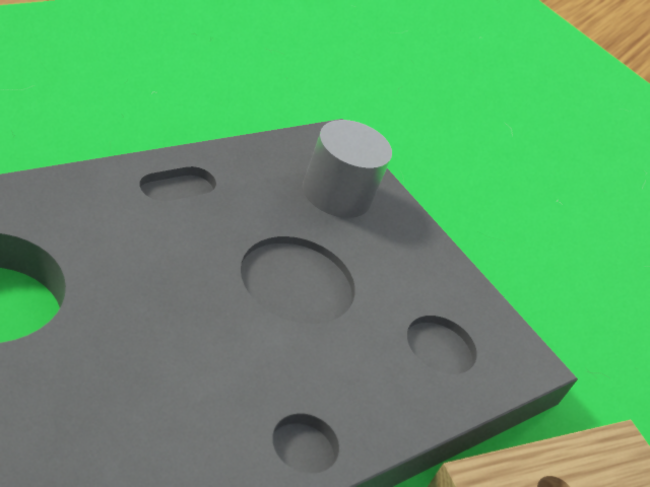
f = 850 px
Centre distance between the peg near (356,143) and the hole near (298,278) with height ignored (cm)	4.8
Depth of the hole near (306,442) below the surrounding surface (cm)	0.5
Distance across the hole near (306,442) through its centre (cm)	1.8
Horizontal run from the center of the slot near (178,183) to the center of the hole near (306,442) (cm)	10.4
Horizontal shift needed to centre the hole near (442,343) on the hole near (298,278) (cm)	4.9
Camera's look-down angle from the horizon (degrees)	41
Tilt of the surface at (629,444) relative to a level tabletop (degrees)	0
